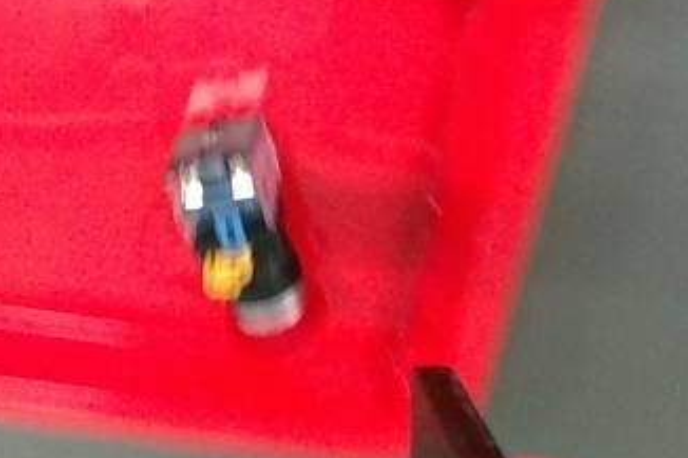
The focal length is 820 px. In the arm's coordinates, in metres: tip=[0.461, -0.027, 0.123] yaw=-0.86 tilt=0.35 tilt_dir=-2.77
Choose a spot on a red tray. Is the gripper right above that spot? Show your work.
Red tray: pixel (77, 169)
Going straight down, the gripper lands at: (236, 178)
Gap right in the image ≈ -0.059 m
Gap up in the image ≈ -0.011 m
Image right, in the arm's axes = (cos(yaw), sin(yaw)) = (cos(-0.86), sin(-0.86)) = (0.652, -0.758)
Image up, in the arm's axes = (-sin(yaw), cos(yaw)) = (0.758, 0.652)
Move = gap right × image right + gap up × image up = -0.059 × (0.652, -0.758) + (-0.011) × (0.758, 0.652) = (-0.047, 0.038) m
Target = tip + move = (0.461, -0.027) + (-0.047, 0.038) = (0.414, 0.011) m
Distance to move = √((-0.047)² + 0.038²) = 0.060 m
Lined up (within 0.02 m)? 0.060 ≥ 0.02, so no
